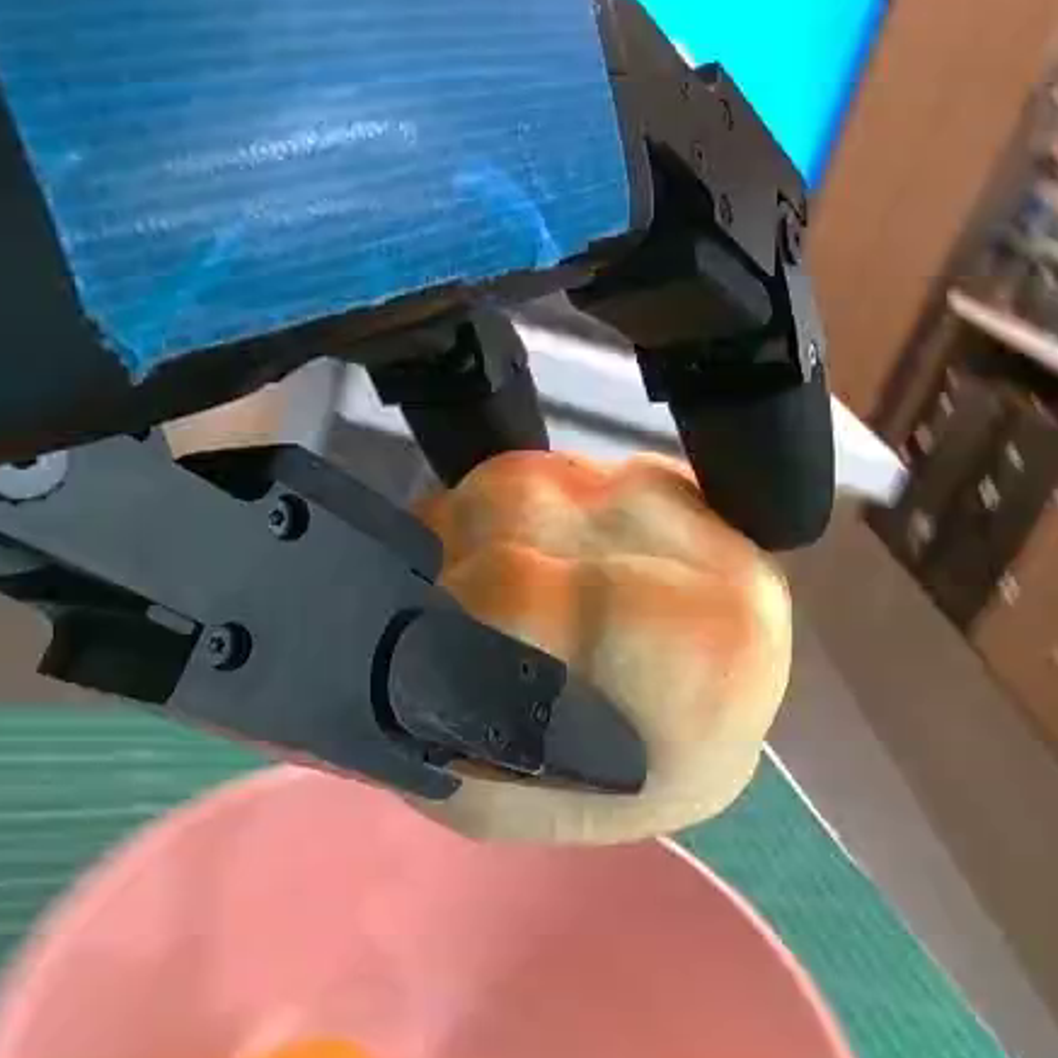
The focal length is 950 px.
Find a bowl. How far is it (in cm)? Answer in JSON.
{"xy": [294, 909], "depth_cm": 26.0}
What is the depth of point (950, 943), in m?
1.550
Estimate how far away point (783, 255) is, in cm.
12.7
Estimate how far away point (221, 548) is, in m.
0.080
